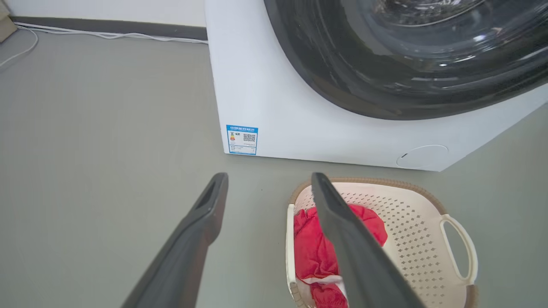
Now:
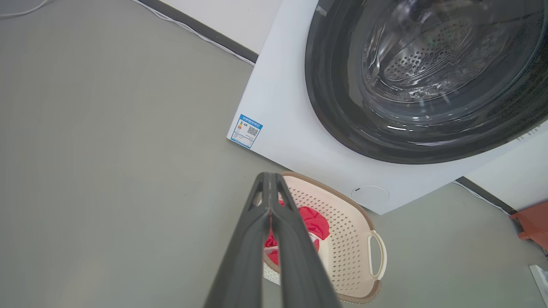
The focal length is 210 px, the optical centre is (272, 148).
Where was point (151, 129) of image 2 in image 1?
[140, 177]
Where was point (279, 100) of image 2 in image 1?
[263, 92]
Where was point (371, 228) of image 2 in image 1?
[442, 211]
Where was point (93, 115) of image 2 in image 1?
[75, 187]
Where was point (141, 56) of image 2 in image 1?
[103, 93]
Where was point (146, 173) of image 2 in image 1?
[151, 233]
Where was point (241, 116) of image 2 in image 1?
[228, 127]
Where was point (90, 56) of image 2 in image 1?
[51, 118]
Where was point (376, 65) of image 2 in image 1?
out of view
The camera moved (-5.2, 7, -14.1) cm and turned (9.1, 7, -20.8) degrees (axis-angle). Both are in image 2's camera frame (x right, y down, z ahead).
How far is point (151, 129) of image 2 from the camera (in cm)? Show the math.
In image 1: (140, 177)
Lens distortion: small
With the camera's turn undone = (140, 177) rotated by (-9.1, -7, 20.8) degrees = (90, 156)
Parallax in x = 90 - 151 = -61 px
Pixels from centre = 90 - 272 = -182 px
Depth = (focal length × move right - pixels from centre × move ahead) / parallax = (210 × (-5.2) - (-182) × (-14.1)) / (-61) = (-1092 - 2566.2) / (-61) = -3658.2 / (-61) = 60.0 cm
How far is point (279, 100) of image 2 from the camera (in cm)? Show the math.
In image 1: (263, 92)
Lens distortion: small
With the camera's turn undone = (263, 92) rotated by (-9.1, -7, 20.8) degrees = (252, 122)
Parallax in x = 252 - 279 = -27 px
Pixels from centre = 252 - 272 = -20 px
Depth = (focal length × move right - pixels from centre × move ahead) / parallax = (210 × (-5.2) - (-20) × (-14.1)) / (-27) = (-1092 - 282) / (-27) = -1374 / (-27) = 50.9 cm
